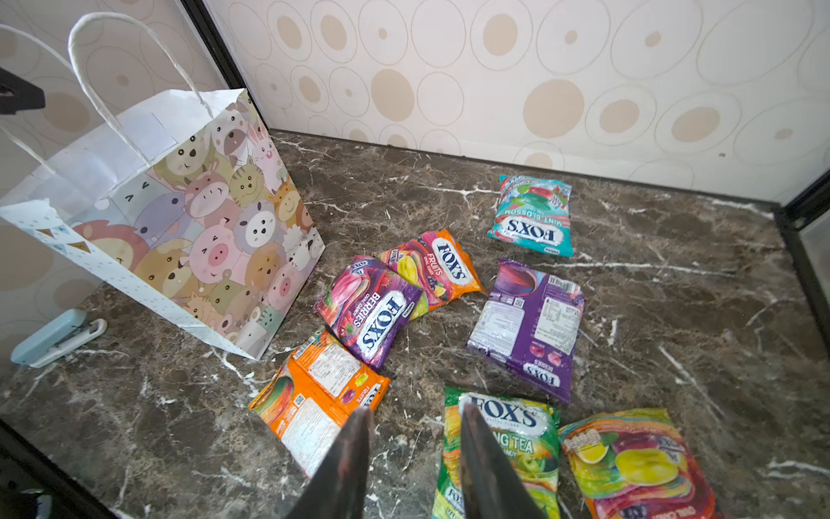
How far does the yellow-red packet sit to either side of the jaws? Use inches. Right 9 inches
Tell me how much farther the gripper must advance to line up with the yellow-red packet. Use inches. 4 inches
